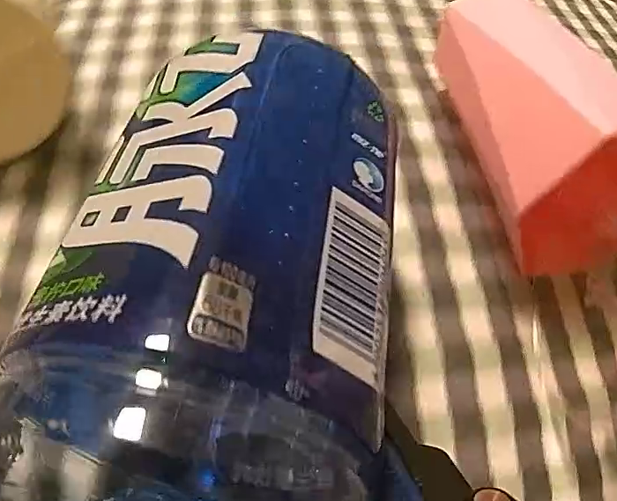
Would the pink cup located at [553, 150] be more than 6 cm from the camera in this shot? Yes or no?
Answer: yes
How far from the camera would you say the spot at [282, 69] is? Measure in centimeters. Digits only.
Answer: 11.3
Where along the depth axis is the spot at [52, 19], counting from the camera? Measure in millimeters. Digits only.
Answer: 149
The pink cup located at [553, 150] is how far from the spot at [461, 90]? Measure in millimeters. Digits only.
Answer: 57
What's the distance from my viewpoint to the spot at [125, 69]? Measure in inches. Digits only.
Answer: 8.2
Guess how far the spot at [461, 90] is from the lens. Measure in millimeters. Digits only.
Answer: 186
